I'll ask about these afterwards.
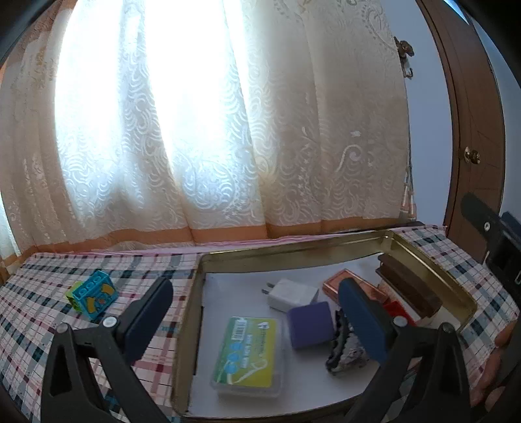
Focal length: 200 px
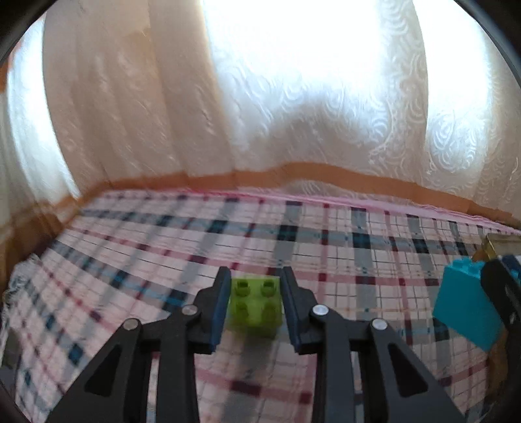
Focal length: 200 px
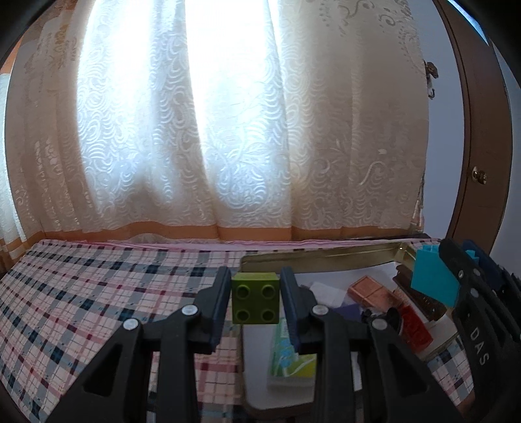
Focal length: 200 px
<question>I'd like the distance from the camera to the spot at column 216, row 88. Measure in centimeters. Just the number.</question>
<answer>25.7</answer>
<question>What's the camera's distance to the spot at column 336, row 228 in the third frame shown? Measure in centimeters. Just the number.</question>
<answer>38.4</answer>
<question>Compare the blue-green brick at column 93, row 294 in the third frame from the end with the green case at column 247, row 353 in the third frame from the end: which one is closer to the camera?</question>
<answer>green case</answer>
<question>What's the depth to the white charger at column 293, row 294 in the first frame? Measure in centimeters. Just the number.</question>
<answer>20.3</answer>
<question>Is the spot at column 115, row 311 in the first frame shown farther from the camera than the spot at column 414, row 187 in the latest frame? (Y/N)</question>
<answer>N</answer>
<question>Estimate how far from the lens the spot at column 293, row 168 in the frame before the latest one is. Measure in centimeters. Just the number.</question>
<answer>28.6</answer>
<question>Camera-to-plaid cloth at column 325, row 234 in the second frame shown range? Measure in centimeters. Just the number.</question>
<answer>21.2</answer>
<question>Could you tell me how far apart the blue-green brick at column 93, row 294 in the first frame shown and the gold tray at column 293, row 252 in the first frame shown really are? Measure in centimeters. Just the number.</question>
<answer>28.4</answer>
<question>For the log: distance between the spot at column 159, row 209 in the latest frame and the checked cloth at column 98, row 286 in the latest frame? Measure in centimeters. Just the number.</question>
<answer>19.4</answer>
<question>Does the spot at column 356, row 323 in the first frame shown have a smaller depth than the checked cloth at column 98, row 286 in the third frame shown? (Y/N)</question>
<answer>Y</answer>
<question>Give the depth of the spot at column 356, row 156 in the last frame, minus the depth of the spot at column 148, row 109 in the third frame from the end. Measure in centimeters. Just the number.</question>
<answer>6.1</answer>
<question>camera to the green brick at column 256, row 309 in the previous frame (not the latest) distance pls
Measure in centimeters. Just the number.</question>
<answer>10.9</answer>
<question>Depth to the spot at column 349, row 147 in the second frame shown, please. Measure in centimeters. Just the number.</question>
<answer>22.9</answer>
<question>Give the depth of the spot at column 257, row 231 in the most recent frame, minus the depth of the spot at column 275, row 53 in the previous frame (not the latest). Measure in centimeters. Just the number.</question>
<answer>21.0</answer>
